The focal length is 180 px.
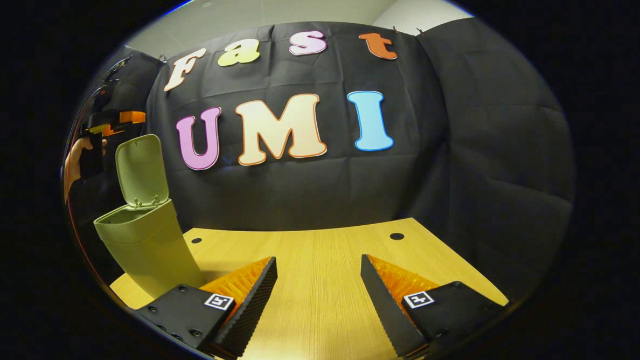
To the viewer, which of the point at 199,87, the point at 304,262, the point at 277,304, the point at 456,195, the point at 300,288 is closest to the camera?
the point at 277,304

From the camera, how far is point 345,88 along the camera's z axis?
63.7 cm

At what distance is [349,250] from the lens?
0.533 metres

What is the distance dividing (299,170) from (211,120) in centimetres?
47.8

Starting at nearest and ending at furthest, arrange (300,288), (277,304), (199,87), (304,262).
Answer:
(277,304), (300,288), (304,262), (199,87)

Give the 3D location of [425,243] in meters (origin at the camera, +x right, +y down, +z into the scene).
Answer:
(0.379, 0.258, 0.488)

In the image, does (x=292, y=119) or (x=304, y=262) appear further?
(x=292, y=119)

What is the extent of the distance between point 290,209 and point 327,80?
0.659 m

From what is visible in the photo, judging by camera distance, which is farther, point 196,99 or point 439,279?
point 196,99

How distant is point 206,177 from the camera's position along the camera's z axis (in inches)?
25.73

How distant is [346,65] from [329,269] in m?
0.922

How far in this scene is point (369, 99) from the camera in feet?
2.111

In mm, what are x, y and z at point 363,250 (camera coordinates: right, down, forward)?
(147, 269, 522)

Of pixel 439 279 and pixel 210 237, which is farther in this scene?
pixel 210 237

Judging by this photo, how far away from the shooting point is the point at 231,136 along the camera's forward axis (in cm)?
63.6

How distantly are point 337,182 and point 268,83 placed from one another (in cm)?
58.1

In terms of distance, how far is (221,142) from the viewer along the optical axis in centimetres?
63.5

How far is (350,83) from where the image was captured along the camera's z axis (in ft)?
2.078

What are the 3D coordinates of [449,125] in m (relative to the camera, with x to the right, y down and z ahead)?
(0.684, -0.331, 0.673)

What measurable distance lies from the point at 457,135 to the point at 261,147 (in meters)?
0.945

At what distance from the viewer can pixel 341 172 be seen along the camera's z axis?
26.86 inches

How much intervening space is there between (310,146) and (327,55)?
1.739 ft

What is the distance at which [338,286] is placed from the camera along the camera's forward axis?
358 millimetres
